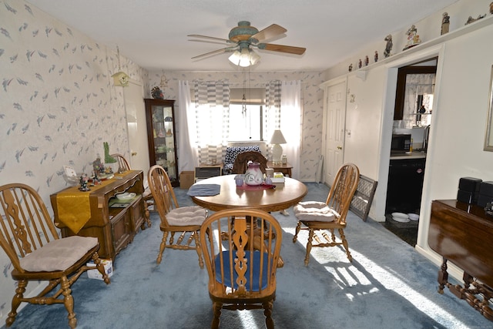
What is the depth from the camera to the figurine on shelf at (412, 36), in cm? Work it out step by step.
Edges: (414, 25), (403, 50)
True size across the line of sight ≈ 29.7 cm
Size in the image = √((414 - 403)² + (50 - 25)²) = 27 px
Focal length ≈ 260 px
Distance = focal length × true size / size in the image = 260 × 29.7 / 27 = 286.0 cm
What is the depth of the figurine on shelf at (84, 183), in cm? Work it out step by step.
Edges: (84, 173), (84, 191)
True size across the line of sight ≈ 16.5 cm
Size in the image = 191 - 173 = 18 px
Distance = focal length × true size / size in the image = 260 × 16.5 / 18 = 238.3 cm
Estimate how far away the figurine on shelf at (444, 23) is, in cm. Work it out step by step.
Edges: (446, 12), (444, 34)
True size across the line of sight ≈ 20.1 cm
Size in the image = √((446 - 444)² + (34 - 12)²) = 22 px
Distance = focal length × true size / size in the image = 260 × 20.1 / 22 = 237.5 cm
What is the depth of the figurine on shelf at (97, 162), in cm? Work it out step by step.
Edges: (97, 153), (97, 172)
True size across the line of sight ≈ 21.0 cm
Size in the image = 172 - 153 = 19 px
Distance = focal length × true size / size in the image = 260 × 21.0 / 19 = 287.4 cm
